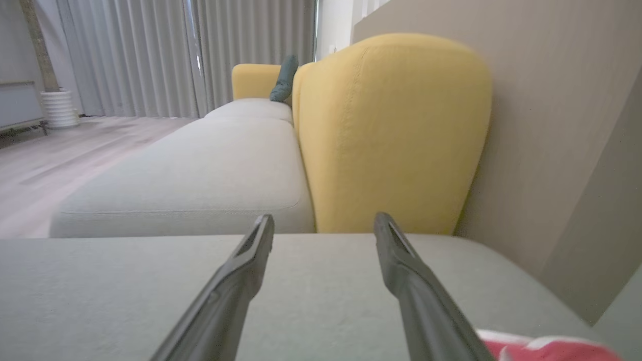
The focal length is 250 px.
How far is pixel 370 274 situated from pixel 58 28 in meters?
4.39

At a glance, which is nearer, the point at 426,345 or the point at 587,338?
the point at 426,345

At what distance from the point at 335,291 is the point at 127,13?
408.0cm

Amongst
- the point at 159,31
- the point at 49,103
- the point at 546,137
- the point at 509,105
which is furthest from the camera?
the point at 159,31

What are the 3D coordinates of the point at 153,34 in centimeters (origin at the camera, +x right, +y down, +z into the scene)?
(-200.6, -174.4, 307.5)

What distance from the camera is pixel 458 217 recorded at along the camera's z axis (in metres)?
0.55

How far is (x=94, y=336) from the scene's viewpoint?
7.77 inches

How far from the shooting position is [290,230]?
1.793 ft

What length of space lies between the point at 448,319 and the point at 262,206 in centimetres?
50.9

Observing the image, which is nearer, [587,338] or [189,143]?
[587,338]

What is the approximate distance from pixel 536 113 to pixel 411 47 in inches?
8.87

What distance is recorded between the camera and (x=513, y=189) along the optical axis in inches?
17.03

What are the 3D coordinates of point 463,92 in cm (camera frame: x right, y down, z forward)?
(23.8, -14.7, 42.9)

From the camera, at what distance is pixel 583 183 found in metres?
0.33

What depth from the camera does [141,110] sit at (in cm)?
334.8

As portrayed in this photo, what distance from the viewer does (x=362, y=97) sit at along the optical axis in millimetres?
426

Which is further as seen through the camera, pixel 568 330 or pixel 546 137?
pixel 546 137

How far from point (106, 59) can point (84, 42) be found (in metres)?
0.29

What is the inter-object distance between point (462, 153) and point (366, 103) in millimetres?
206

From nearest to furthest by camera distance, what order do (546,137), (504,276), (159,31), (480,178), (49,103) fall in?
(504,276) → (546,137) → (480,178) → (49,103) → (159,31)

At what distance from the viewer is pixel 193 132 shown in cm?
101.9

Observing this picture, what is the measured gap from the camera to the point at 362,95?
0.42m

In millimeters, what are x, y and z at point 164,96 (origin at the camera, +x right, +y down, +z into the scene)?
(-2043, -1091, 3330)
